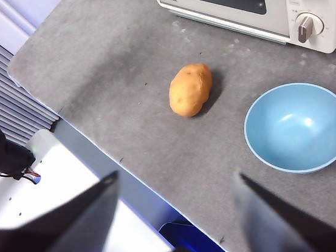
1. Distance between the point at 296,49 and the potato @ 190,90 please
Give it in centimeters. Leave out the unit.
18
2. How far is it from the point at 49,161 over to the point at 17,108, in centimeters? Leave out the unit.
111
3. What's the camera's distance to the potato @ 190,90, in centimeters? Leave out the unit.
43
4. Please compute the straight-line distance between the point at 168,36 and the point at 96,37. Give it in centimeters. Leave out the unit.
21
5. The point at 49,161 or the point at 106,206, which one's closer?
point at 106,206
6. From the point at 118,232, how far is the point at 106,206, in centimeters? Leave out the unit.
35
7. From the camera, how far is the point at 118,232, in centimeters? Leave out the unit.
43
